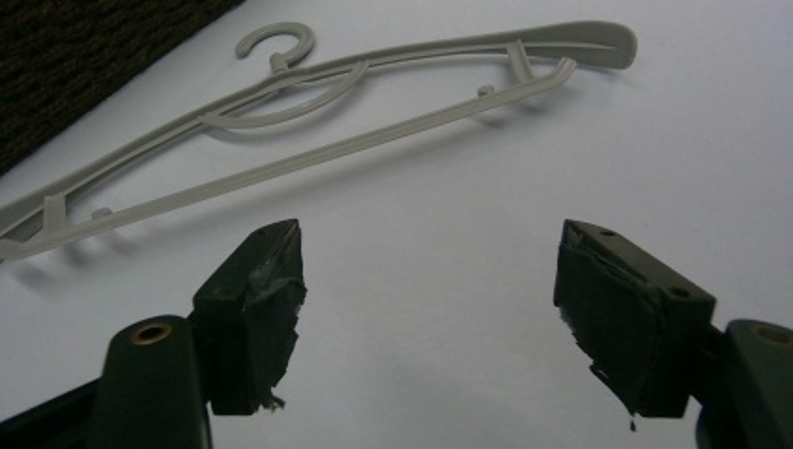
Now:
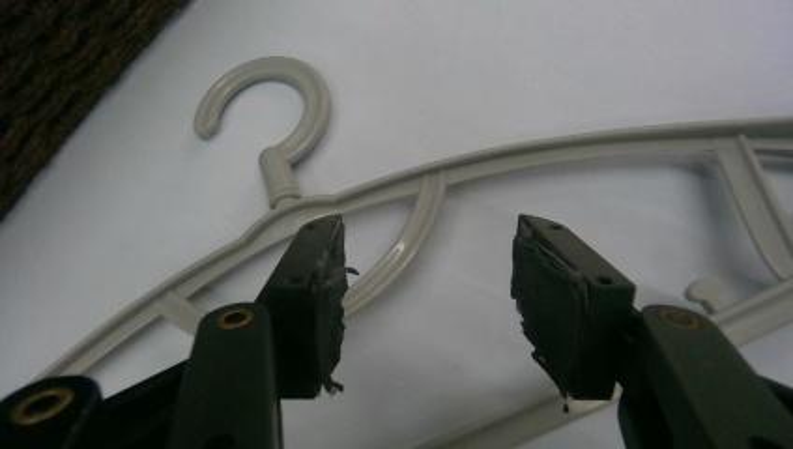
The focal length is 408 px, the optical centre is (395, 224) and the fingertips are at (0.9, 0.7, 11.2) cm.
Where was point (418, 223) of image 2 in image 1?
[348, 79]
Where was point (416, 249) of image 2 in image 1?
[346, 91]
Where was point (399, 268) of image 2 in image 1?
[335, 98]
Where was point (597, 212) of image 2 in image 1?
[449, 83]
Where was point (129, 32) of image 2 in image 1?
[206, 7]
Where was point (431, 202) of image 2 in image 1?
[357, 71]
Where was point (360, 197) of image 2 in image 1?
[323, 70]
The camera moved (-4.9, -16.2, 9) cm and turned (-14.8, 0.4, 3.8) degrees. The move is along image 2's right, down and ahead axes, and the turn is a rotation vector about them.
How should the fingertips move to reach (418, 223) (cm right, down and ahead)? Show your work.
Same point in image 1: (348, 79)
Lens distortion: small
With the camera's turn undone = (348, 79) rotated by (14.8, -0.4, -3.8) degrees = (324, -51)
Disparity in y = -51 - 223 = -274 px
Pixels from centre = -51 - 224 = -275 px
Depth = (focal length · move down - pixels from centre · move ahead) / disparity = (408 · (-16.2) - (-275) · 9) / (-274) = (-6609.6 - (-2475)) / (-274) = -4134.6 / (-274) = 15.1 cm
Right of the camera = (x - centre x) · depth / focal length = (418 - 395) · 15.1 / 408 = 0.9 cm
Down from the camera = (y - centre y) · depth / focal length = (223 - 224) · 15.1 / 408 = 0.0 cm
Offset = (right, down, depth) - fingertips = (0.9, 0.0, 15.1) - (0.9, 0.7, 11.2) = (0.0, -0.7, 3.9) cm
Between the fingers? no
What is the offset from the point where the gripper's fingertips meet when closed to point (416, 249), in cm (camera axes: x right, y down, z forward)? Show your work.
Same point in image 1: (346, 91)
Lens distortion: small
With the camera's turn undone = (346, 91) rotated by (14.8, -0.4, -3.8) degrees = (323, -35)
Disparity in y = -35 - 249 = -284 px
Pixels from centre = -35 - 224 = -259 px
Depth = (focal length · move down - pixels from centre · move ahead) / disparity = (408 · (-16.2) - (-259) · 9) / (-284) = (-6609.6 - (-2331)) / (-284) = -4278.6 / (-284) = 15.1 cm
Right of the camera = (x - centre x) · depth / focal length = (416 - 395) · 15.1 / 408 = 0.8 cm
Down from the camera = (y - centre y) · depth / focal length = (249 - 224) · 15.1 / 408 = 0.9 cm
Offset = (right, down, depth) - fingertips = (0.8, 0.9, 15.1) - (0.9, 0.7, 11.2) = (-0.1, 0.2, 3.9) cm
Between the fingers? no
